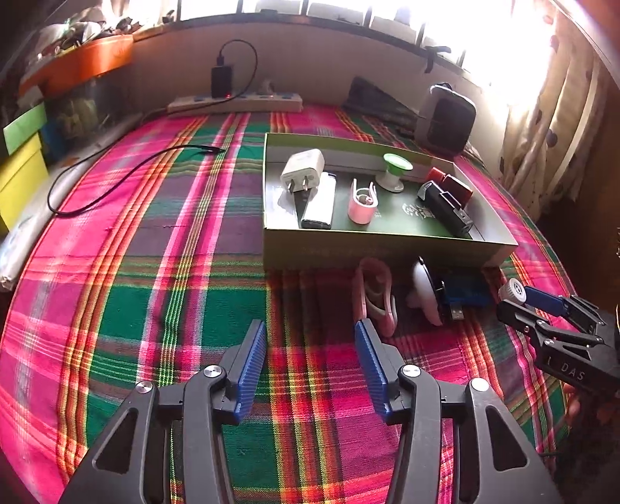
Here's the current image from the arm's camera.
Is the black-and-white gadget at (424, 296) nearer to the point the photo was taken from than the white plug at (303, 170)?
yes
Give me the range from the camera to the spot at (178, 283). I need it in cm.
13.8 cm
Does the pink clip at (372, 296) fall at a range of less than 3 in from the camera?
no
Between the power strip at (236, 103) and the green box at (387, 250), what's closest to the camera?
the green box
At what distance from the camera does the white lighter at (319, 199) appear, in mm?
191 mm
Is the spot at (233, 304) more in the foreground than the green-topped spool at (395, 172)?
yes
